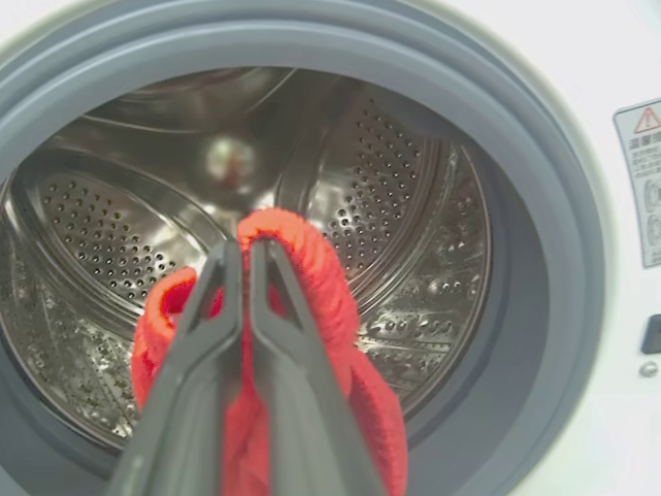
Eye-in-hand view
**Question:** Which one's further back, pixel 503,50 or pixel 633,268?
1. pixel 503,50 2. pixel 633,268
**Answer:** 2

**Question:** I need to know which is nearer the camera, pixel 631,425 or pixel 615,161.
1. pixel 615,161 2. pixel 631,425
**Answer:** 1

**Question:** How far would I have to move to get from pixel 633,268 to pixel 503,50 in a straight line?
1. 6 cm 2. 28 cm 3. 62 cm 4. 13 cm
**Answer:** 4

**Question:** Which of pixel 33,73 and pixel 596,282 is the camera farther from?
1. pixel 33,73 2. pixel 596,282
**Answer:** 2

**Question:** Tell me the distance from the viewpoint to pixel 527,381.
1. 14 cm 2. 29 cm
**Answer:** 2

